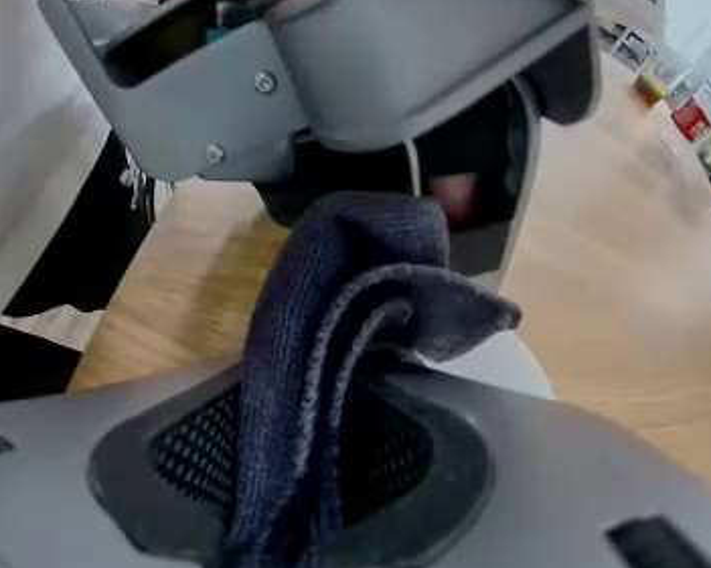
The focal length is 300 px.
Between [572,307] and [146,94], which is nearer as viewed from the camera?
[146,94]

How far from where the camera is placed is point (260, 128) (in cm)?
7.5

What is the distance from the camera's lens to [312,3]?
4.1 centimetres

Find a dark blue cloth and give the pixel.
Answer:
(333, 317)

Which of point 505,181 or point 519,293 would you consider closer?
point 505,181

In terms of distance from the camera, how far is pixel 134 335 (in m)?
0.118

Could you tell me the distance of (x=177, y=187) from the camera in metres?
0.140

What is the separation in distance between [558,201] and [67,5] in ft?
0.986

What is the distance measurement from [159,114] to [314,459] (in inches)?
3.91

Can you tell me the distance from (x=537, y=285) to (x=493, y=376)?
0.071 m

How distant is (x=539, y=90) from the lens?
7.1 centimetres

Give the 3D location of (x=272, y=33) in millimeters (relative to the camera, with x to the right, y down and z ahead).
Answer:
(-18, -58, 54)

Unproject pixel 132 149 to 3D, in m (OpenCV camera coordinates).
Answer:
(-0.068, -0.039, 0.072)

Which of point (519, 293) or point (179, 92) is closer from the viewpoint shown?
point (179, 92)

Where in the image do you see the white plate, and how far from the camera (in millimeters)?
(541, 376), 159 millimeters

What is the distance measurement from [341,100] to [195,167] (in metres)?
0.052

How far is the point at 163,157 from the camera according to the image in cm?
7.5

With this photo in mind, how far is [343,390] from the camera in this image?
0.072 metres

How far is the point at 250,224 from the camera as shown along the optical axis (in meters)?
0.147
